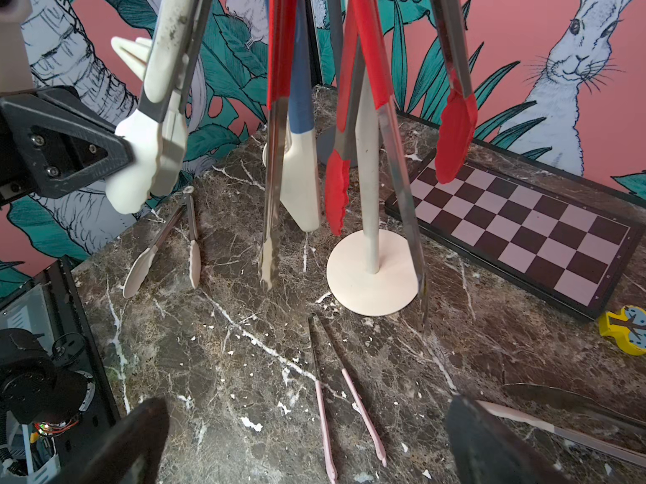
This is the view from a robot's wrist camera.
> Figure out whether point (428, 419) or point (581, 88) is nearer the camera.
Point (428, 419) is in front.
> Find the distance between point (461, 334) and the camera.
Maybe 367 mm.
> What's the camera's distance to point (327, 269)?
Looks like 441 mm.
> Quick one: depth of point (104, 360)?
Approximately 415 mm.
> Is it point (633, 107) or point (143, 411) that's closer to the camera?
Point (143, 411) is in front.
> Determine the distance from point (428, 419) to point (581, 88).
I get 475 mm.
